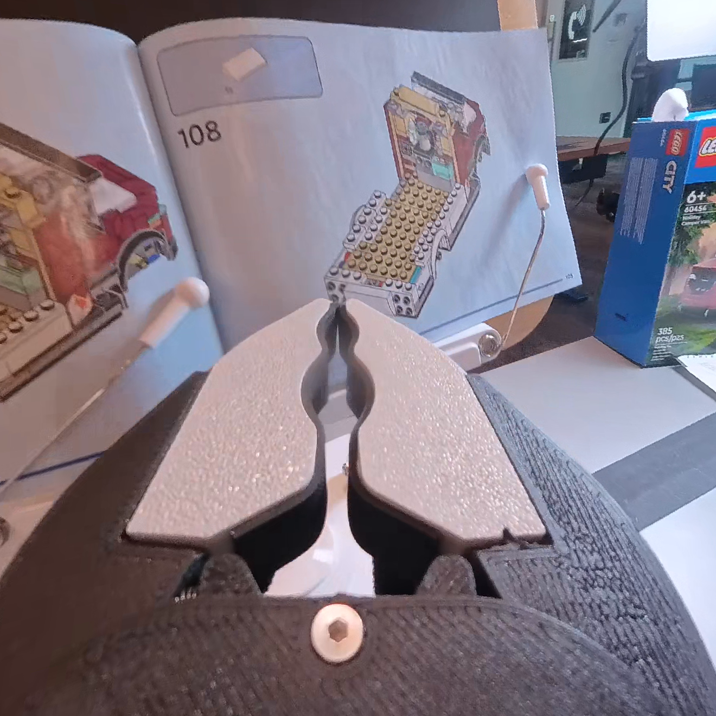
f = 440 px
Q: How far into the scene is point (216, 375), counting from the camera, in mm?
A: 94 mm
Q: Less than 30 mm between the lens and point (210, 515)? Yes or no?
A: No
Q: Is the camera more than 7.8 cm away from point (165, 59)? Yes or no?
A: Yes
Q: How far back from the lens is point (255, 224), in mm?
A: 148 mm
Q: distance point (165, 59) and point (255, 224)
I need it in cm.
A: 5.7 cm
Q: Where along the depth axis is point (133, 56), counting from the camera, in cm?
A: 12.7 cm
